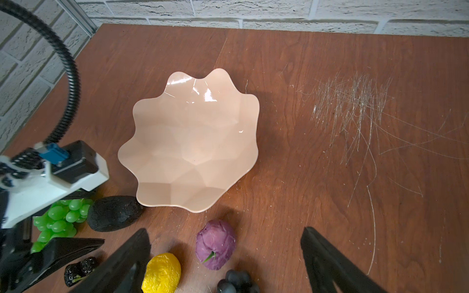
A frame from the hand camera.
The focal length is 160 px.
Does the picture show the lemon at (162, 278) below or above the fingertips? In the picture, the lemon at (162, 278) is below the fingertips.
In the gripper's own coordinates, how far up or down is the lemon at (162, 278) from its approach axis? Shift 17 centimeters down.
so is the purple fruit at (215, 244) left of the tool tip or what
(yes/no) Yes.
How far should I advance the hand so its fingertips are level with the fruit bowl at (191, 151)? 23 centimeters.
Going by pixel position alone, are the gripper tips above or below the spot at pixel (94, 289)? In the frame, the gripper tips are above the spot at pixel (94, 289).
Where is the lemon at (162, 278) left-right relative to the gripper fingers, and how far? Left: 9 centimeters.
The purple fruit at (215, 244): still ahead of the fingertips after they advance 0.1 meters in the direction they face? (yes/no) No.
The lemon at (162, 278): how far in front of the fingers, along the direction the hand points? 6 centimeters.
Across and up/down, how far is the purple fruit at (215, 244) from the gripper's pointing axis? Left: 1 centimeter, then down: 13 centimeters.
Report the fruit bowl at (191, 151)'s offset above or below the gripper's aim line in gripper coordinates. Move 8 centimeters down.
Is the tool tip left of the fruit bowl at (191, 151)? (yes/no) No.
